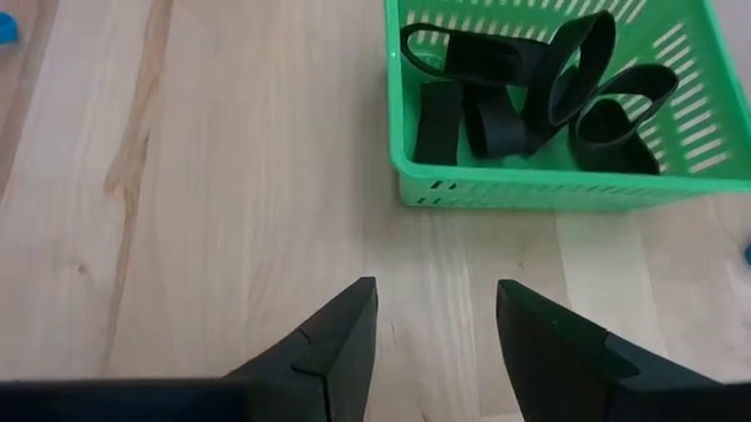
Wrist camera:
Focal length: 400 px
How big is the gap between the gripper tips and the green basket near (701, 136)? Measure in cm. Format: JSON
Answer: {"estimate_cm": 15.4}
